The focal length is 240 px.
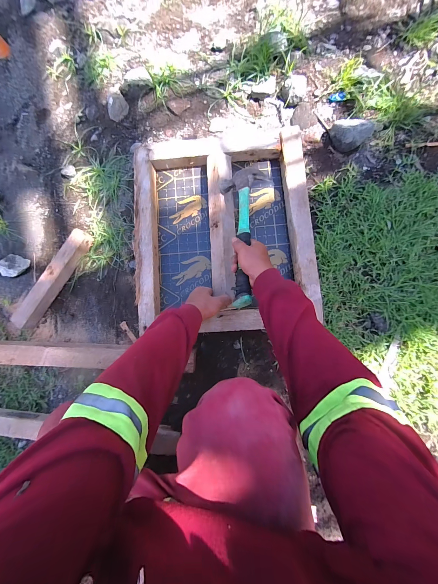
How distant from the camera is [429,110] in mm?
692

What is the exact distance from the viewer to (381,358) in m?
0.63

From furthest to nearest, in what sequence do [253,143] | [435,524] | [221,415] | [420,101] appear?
[420,101] > [253,143] > [221,415] > [435,524]

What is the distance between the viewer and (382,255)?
65.1cm

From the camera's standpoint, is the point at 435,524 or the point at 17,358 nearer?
the point at 435,524

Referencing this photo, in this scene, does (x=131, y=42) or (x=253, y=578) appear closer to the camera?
(x=253, y=578)

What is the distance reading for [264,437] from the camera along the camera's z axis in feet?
0.94

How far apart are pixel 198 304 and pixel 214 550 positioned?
33.6 centimetres

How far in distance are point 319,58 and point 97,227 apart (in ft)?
2.76

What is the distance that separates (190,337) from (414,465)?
310 mm

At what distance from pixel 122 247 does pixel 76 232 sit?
0.14m

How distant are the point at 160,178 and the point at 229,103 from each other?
0.33 meters

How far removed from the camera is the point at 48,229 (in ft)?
2.40

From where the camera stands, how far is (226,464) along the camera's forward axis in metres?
0.28

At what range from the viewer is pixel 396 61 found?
28.19 inches

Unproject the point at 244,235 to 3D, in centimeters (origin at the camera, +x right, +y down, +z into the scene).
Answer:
(5.0, -12.0, 50.7)

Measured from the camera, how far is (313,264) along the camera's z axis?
59.5 cm

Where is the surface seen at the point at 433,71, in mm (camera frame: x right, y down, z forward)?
(605, -629, 696)

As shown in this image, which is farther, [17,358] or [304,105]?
[304,105]

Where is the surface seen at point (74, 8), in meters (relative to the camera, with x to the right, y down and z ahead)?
(-0.486, -0.952, 0.753)

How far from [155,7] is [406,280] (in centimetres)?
112.6

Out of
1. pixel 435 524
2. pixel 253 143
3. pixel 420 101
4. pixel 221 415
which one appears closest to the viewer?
pixel 435 524

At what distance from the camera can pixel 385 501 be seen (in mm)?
218
